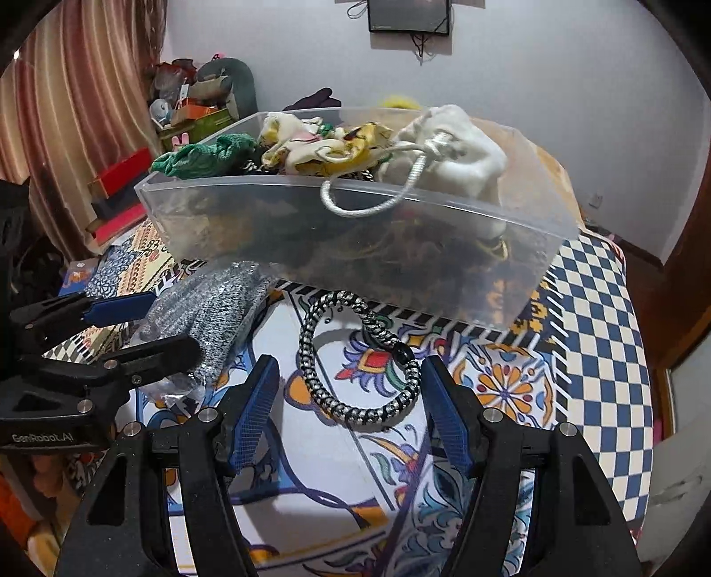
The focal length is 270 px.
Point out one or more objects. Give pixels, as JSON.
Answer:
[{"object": "patterned bedcover", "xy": [600, 311]}]

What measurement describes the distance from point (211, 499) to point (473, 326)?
0.459 ft

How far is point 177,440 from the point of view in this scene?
62mm

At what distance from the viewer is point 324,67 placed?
3.731 feet

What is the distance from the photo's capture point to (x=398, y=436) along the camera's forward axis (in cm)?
10.5

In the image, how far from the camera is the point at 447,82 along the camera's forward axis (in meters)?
1.02

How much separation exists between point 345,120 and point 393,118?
0.144ft

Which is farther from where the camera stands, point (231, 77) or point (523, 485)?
point (231, 77)

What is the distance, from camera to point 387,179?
4.02 inches

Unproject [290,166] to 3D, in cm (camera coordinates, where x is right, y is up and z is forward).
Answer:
(-2.3, 5.2, 10.2)

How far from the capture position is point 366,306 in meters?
0.15

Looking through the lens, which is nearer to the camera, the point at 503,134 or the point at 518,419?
the point at 518,419

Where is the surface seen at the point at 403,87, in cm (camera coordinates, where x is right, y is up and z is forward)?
(29.3, 108.9, 111.9)

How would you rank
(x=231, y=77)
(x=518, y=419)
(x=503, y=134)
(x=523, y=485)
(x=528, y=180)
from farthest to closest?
(x=231, y=77) → (x=503, y=134) → (x=528, y=180) → (x=518, y=419) → (x=523, y=485)

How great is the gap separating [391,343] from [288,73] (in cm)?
173.9

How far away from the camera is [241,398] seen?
0.275 feet

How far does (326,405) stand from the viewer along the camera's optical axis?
0.12m

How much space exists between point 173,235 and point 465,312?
0.675ft
